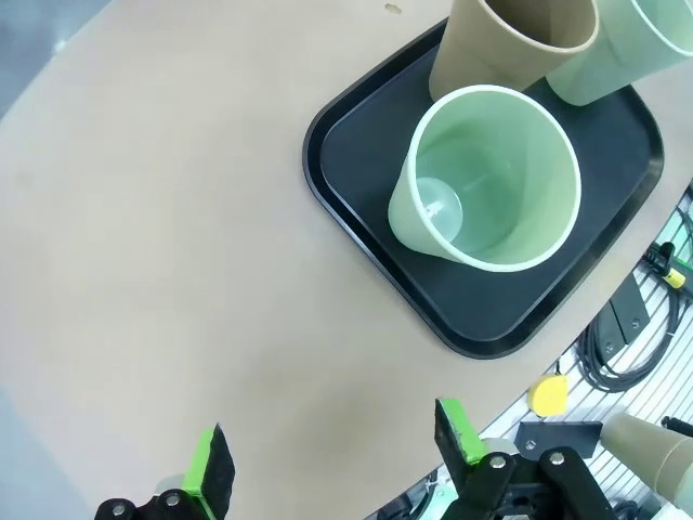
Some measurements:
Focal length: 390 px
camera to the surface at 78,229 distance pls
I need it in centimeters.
~31.3 cm
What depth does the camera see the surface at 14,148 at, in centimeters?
~30.5 cm
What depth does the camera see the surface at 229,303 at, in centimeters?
~32.0 cm
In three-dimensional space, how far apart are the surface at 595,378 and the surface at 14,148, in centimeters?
~79.3 cm
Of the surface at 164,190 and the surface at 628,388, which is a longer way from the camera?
the surface at 628,388
